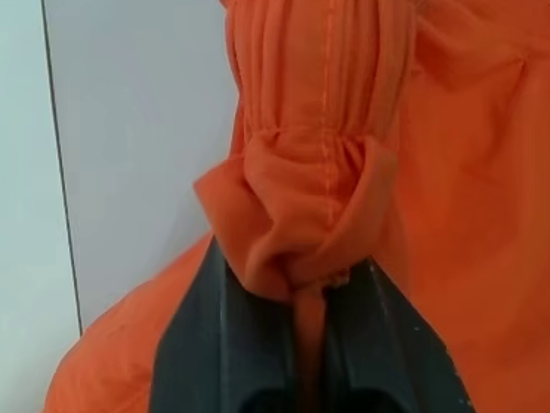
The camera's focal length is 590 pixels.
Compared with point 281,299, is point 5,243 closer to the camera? No.
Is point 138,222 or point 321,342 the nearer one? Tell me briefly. It looks like point 321,342 is nearer.
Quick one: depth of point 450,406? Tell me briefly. Its depth is about 6.6 centimetres.
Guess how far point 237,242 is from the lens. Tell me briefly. That's 6.9 centimetres.
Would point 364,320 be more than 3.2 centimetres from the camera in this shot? Yes.
